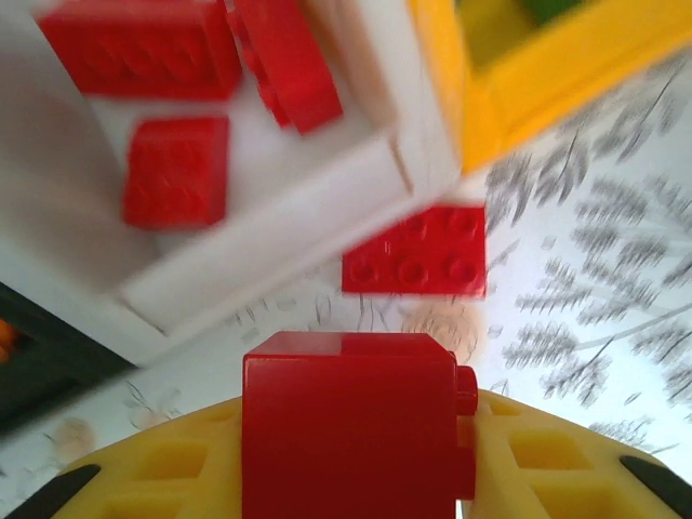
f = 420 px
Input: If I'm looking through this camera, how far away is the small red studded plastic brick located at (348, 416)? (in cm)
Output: 7.4
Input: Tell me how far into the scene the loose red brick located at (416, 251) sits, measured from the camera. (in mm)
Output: 139
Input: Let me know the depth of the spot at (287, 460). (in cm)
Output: 7.3
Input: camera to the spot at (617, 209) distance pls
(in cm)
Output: 15.2
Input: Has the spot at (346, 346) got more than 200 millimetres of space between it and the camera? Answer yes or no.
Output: No
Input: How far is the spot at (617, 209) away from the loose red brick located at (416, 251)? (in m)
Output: 0.078
